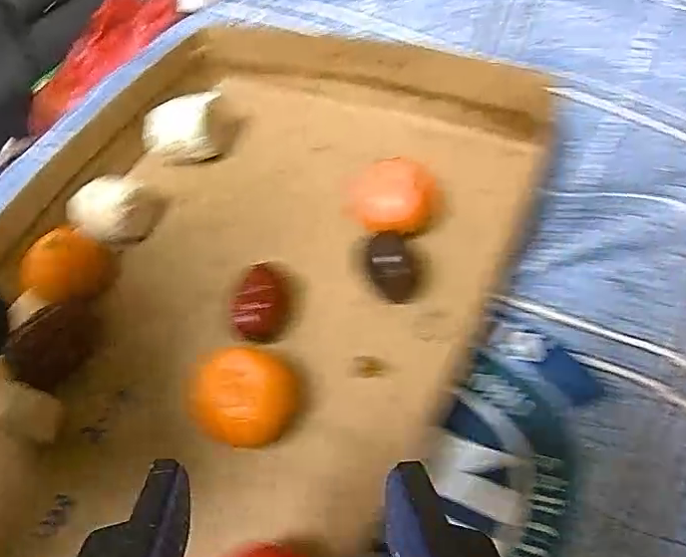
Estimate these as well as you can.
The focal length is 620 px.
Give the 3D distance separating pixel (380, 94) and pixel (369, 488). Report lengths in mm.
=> 195 millimetres
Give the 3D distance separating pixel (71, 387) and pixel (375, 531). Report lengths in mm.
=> 134 millimetres
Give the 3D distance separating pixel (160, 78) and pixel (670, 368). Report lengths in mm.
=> 284 millimetres
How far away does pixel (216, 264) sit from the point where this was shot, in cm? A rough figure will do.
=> 26 centimetres
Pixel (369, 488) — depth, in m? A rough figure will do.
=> 0.19 metres
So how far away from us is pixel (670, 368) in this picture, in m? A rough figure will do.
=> 0.20 metres
